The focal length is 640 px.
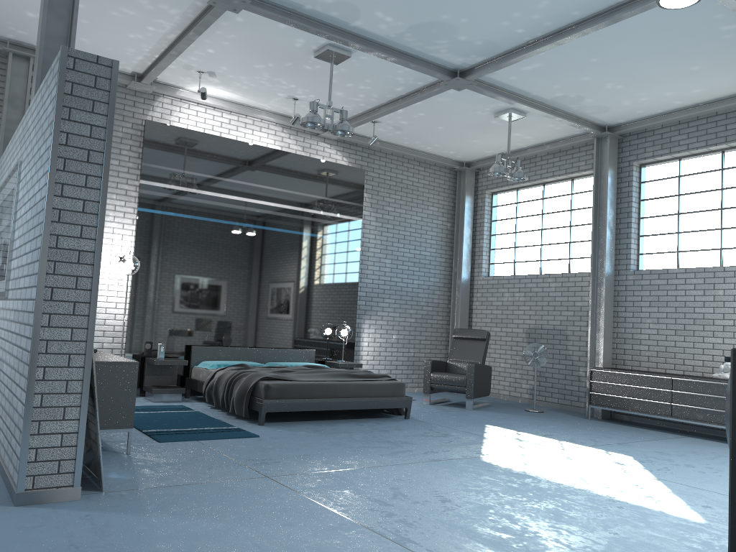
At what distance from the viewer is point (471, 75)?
7.07 metres

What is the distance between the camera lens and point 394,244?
10.5 meters

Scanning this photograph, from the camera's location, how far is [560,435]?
6.82 meters

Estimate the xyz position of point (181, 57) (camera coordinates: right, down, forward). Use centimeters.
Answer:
(-214, -251, 732)

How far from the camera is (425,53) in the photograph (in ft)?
22.5

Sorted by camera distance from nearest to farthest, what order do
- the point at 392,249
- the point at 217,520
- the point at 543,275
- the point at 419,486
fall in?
1. the point at 217,520
2. the point at 419,486
3. the point at 543,275
4. the point at 392,249

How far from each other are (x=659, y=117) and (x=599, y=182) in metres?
1.13

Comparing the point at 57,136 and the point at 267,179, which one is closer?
the point at 57,136

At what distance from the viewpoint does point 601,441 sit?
21.6ft

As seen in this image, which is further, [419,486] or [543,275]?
[543,275]

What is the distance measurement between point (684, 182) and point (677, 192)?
160mm

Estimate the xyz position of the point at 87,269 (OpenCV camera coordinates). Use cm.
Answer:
(-158, -3, 358)

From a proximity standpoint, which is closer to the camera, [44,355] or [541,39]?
[44,355]

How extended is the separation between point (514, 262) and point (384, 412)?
398 cm

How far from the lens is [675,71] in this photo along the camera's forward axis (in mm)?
6930

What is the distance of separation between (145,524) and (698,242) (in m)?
7.44

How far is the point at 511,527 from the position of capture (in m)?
3.47

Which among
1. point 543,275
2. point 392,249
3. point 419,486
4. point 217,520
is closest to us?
point 217,520

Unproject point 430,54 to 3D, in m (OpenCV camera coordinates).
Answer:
(0.68, -2.39, 6.86)

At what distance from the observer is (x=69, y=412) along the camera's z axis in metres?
3.50

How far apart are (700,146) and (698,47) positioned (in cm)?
199

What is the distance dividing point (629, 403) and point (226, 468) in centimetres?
547

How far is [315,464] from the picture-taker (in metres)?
4.74
